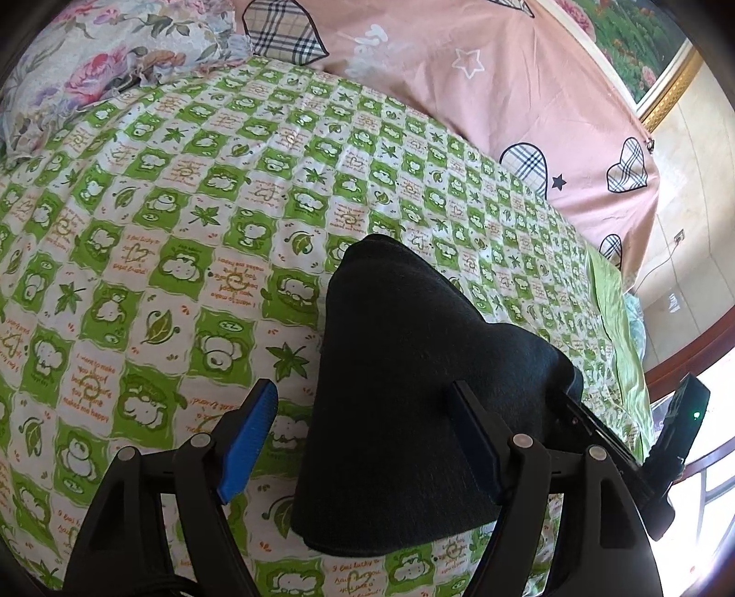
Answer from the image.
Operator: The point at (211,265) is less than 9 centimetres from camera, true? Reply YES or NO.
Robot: NO
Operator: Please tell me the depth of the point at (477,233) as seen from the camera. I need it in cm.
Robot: I'd say 38.7 centimetres.
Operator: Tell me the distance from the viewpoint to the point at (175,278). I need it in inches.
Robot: 6.4 inches or so.
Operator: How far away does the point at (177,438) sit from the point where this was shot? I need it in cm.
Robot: It's roughly 11.8 centimetres from the lens.
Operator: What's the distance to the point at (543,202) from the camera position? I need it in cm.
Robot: About 51.7 centimetres from the camera.
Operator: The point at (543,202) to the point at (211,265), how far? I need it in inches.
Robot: Estimated: 25.8 inches.
